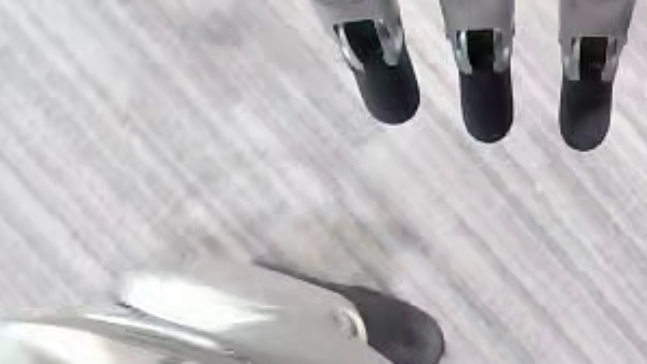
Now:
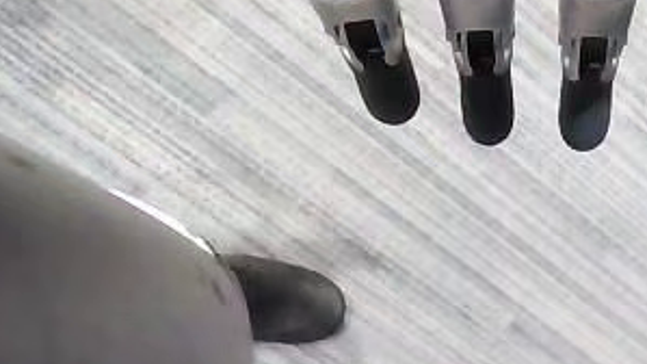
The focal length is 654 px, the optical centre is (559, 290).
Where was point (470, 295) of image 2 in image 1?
[561, 360]
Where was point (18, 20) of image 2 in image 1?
[215, 42]
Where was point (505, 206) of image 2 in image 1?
[611, 280]
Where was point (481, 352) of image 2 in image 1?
out of view
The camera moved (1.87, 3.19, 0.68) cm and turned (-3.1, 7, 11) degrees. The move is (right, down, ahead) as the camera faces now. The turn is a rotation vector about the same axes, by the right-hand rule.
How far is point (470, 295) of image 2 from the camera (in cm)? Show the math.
Same point in image 1: (561, 360)
Lens distortion: small
Corrected for the turn = (561, 360) rotated by (3.1, -7, -11) degrees = (491, 331)
Parallax in y = 331 - 295 = 36 px
Pixels from centre = 331 - 290 = 41 px
Depth = (focal length · move down - pixels from centre · move ahead) / parallax = (654 · 3.19 - 41 · 0.68) / 36 = (2086.26 - 27.88) / 36 = 2058.38 / 36 = 57.2 cm
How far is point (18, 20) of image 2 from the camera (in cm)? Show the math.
Same point in image 1: (215, 42)
Lens distortion: small
Corrected for the turn = (215, 42) rotated by (3.1, -7, -11) degrees = (46, 65)
Parallax in y = 65 - 20 = 45 px
Pixels from centre = 65 - 290 = -225 px
Depth = (focal length · move down - pixels from centre · move ahead) / parallax = (654 · 3.19 - (-225) · 0.68) / 45 = (2086.26 - (-153)) / 45 = 2239.26 / 45 = 49.8 cm
